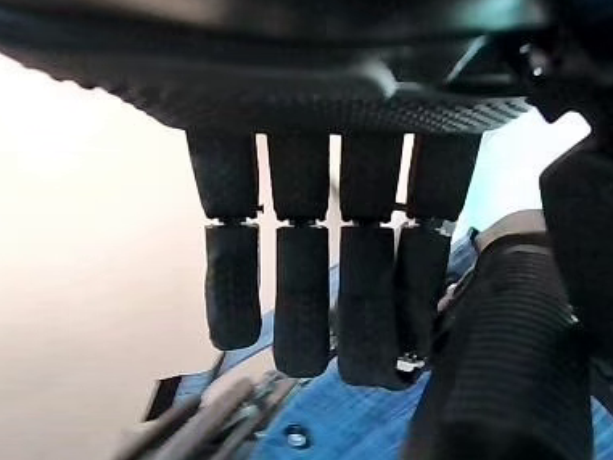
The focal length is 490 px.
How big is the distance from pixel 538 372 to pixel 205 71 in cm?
6.8

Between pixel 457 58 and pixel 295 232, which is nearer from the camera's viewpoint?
pixel 457 58

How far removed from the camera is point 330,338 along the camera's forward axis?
5.21 inches

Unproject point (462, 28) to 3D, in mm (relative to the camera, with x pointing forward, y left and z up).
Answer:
(57, -18, 22)

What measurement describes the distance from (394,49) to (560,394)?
5.8 cm

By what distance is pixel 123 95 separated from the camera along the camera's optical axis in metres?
0.07

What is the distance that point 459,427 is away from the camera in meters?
0.07

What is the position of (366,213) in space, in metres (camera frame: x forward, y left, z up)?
(0.127, -0.015, 0.004)

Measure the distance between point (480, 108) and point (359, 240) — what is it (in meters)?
0.06

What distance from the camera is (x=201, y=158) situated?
0.13 metres

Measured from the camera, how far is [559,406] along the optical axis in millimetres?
72

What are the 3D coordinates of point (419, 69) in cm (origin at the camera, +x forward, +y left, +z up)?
(6.3, -1.4, 2.0)

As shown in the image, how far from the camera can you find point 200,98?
7.5cm

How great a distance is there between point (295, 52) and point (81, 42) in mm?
25

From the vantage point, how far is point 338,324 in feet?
0.42

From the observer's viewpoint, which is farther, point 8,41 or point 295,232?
point 295,232

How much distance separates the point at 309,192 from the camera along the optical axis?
132 millimetres

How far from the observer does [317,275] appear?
0.436ft

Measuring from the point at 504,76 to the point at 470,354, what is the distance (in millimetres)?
47

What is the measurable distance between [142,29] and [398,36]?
1.13 inches
